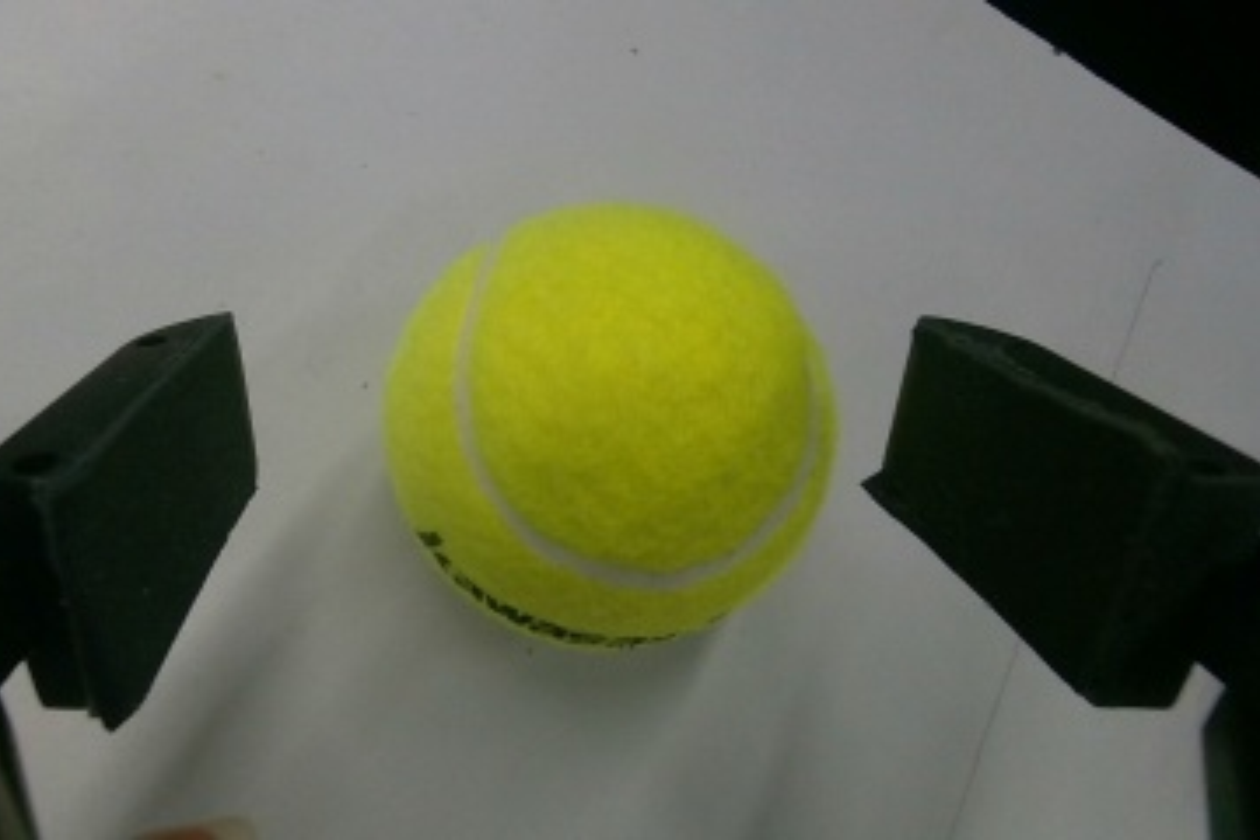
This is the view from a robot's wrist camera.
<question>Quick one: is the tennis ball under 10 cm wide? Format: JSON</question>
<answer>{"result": true}</answer>
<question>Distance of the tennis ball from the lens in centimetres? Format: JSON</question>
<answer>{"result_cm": 8.7}</answer>
